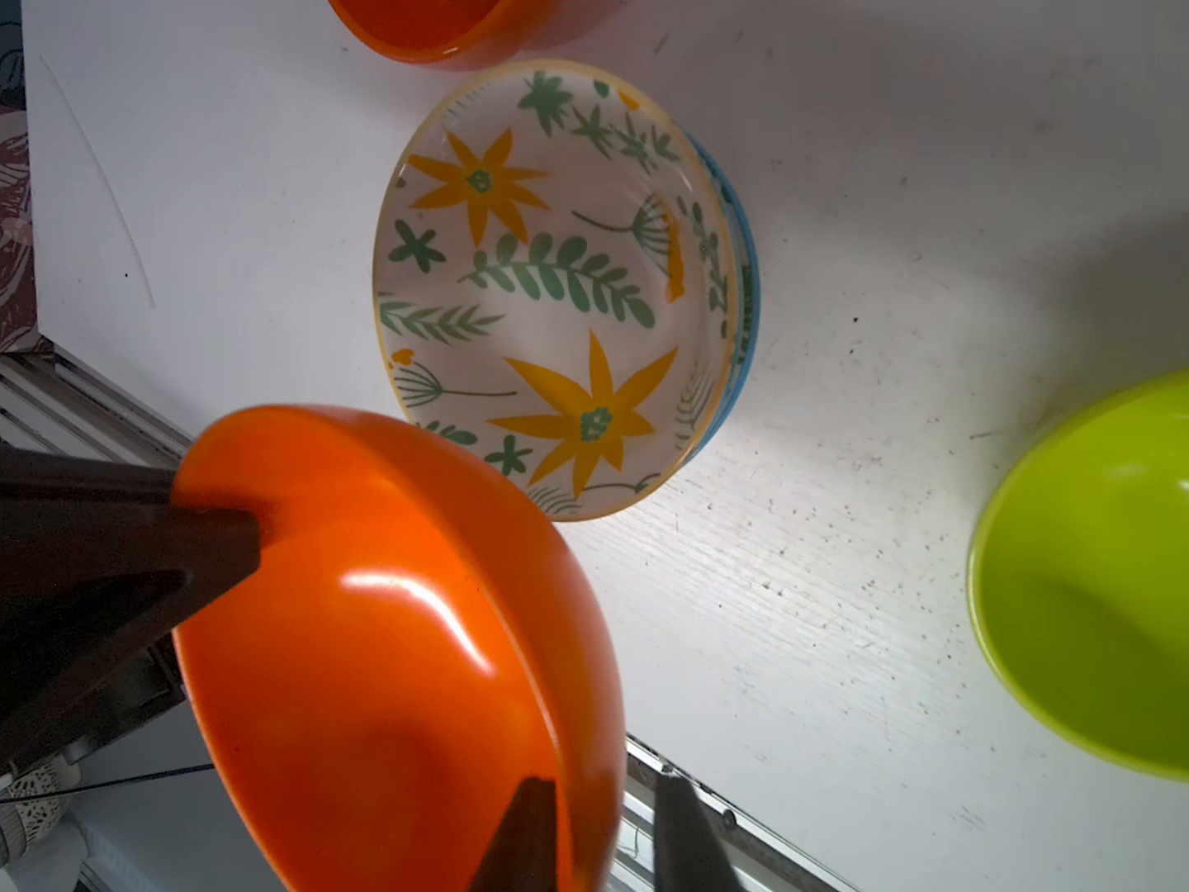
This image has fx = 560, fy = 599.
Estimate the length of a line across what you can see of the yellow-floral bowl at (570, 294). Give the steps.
Real size ~ 12.0 cm
Edges: (398, 166), (731, 401)
Size in the image = sqrt((731 - 398)**2 + (401 - 166)**2) = 408 px
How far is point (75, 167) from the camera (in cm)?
36.0
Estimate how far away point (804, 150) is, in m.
0.206
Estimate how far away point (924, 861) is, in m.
0.255
